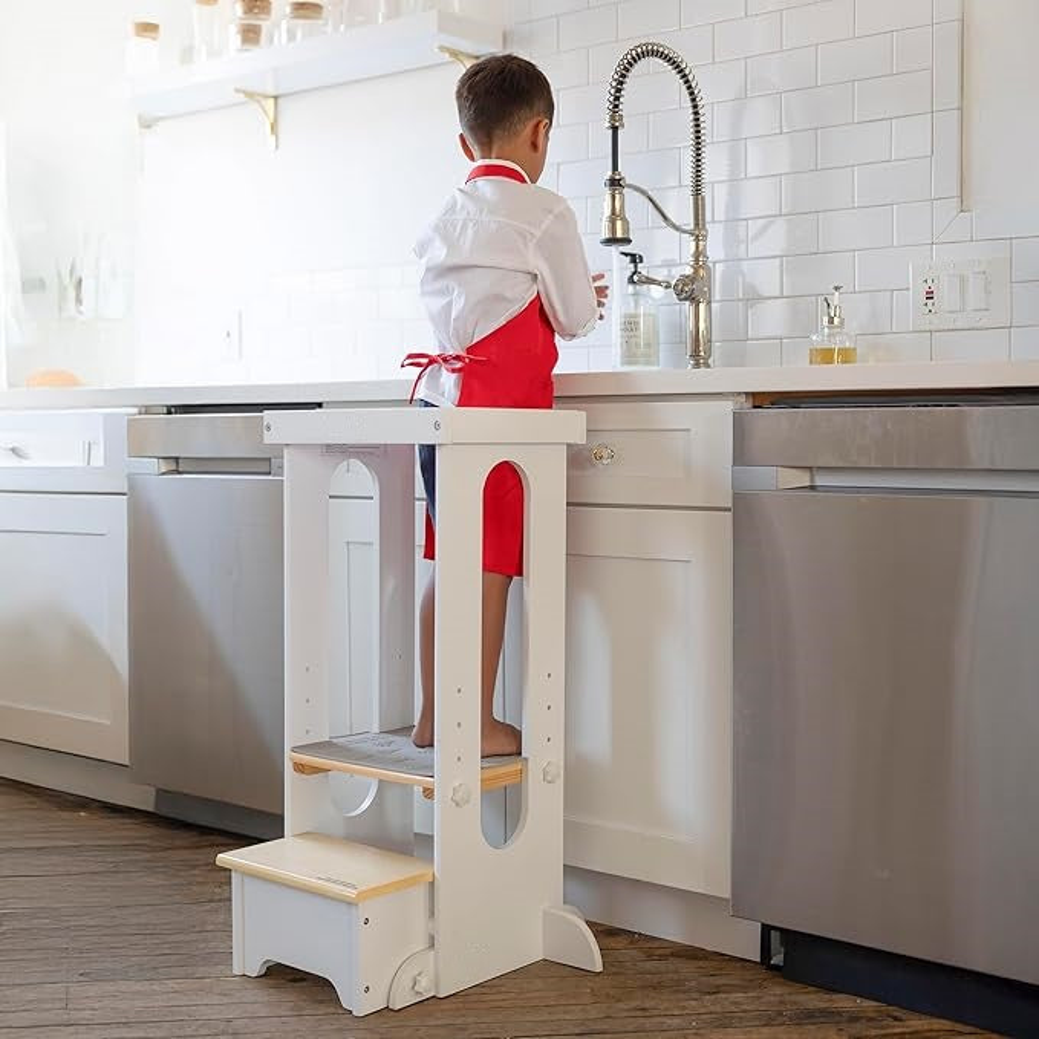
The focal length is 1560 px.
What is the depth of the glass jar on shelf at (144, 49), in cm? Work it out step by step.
Endpoints: (144, 20), (143, 78)
Real span ~ 14.7 cm
Span in the image = sqrt((144 - 143)**2 + (78 - 20)**2) = 58 px
Depth = focal length * real span / span in the image = 1560 * 14.7 / 58 = 395.4 cm
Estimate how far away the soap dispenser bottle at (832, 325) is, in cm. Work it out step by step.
Endpoints: (833, 285), (833, 365)
Real span ~ 14.0 cm
Span in the image = 365 - 285 = 80 px
Depth = focal length * real span / span in the image = 1560 * 14.0 / 80 = 273.0 cm
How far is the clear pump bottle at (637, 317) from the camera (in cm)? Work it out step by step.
Endpoints: (624, 252), (624, 368)
Real span ~ 22.0 cm
Span in the image = 368 - 252 = 116 px
Depth = focal length * real span / span in the image = 1560 * 22.0 / 116 = 295.9 cm
